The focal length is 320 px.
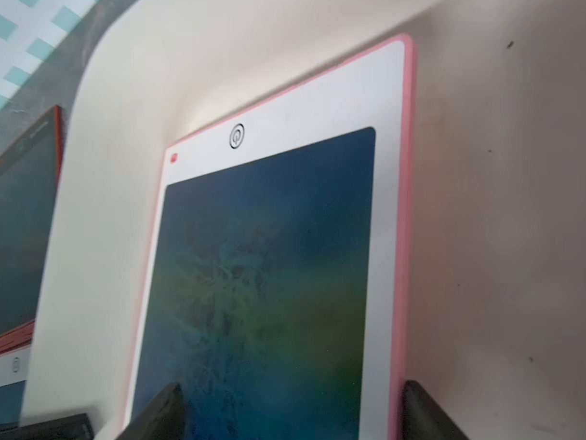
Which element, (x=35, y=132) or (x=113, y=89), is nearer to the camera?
(x=113, y=89)

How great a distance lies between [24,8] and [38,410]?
16.82 inches

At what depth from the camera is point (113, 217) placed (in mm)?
200

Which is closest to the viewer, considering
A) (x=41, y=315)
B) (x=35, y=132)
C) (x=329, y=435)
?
(x=329, y=435)

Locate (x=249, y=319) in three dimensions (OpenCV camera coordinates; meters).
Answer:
(-0.018, 0.038, 0.133)

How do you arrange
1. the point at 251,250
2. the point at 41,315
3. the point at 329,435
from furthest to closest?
the point at 41,315, the point at 251,250, the point at 329,435

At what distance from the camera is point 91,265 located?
19.5 cm

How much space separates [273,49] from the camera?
0.16 metres

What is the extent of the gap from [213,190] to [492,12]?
0.13 metres

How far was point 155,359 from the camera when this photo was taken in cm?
16.9

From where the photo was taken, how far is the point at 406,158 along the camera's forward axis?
0.10 m

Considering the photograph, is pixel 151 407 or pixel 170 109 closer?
pixel 151 407

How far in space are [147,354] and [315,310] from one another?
0.11 metres

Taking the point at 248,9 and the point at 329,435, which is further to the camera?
the point at 248,9

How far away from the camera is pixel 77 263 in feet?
0.63

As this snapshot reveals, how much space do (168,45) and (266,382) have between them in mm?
166

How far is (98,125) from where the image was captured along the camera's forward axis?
19.7 cm

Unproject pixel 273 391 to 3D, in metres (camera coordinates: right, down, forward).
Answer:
(-0.007, 0.059, 0.119)

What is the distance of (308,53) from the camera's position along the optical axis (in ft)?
0.50

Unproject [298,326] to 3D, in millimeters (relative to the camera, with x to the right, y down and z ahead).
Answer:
(2, 36, 118)

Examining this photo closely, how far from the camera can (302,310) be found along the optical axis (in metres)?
0.12

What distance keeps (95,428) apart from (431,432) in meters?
0.20

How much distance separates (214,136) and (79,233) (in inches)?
3.98
